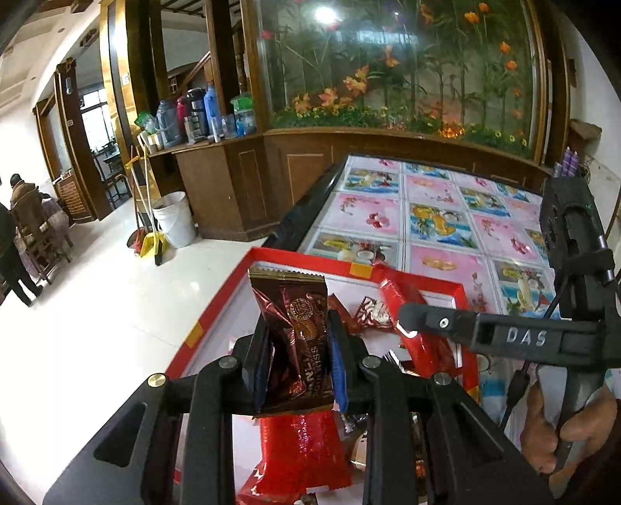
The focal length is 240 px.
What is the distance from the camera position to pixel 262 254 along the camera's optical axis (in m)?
0.293

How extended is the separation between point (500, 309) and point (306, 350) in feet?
0.941

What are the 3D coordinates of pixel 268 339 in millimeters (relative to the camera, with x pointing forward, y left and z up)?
(91, 12, -34)

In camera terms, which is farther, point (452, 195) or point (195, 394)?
point (452, 195)

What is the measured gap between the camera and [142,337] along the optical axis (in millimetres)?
1091

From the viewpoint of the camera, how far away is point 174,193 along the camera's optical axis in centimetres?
171.8

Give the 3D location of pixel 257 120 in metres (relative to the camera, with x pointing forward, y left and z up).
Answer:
(1.254, 0.242, 0.799)

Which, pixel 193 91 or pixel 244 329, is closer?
pixel 244 329

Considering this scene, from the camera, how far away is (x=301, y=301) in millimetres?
101

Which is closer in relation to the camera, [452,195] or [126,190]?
[452,195]

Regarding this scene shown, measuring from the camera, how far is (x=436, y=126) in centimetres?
104.9

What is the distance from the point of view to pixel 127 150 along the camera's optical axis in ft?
4.981

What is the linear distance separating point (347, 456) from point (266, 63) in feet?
5.258

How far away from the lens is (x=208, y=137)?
133.3cm

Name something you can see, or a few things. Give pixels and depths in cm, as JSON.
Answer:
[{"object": "white bucket", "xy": [174, 217], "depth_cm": 158.5}, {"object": "red-rimmed tray", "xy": [310, 261], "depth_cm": 27.8}, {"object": "red packet", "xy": [425, 351], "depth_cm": 15.8}, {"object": "dark brown snack packet", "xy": [296, 338], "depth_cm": 9.3}, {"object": "wooden cabinet", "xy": [241, 186], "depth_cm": 144.9}]

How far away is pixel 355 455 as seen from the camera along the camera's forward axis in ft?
0.378

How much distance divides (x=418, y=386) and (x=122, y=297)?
71.87 inches

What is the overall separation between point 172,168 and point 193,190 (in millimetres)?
471
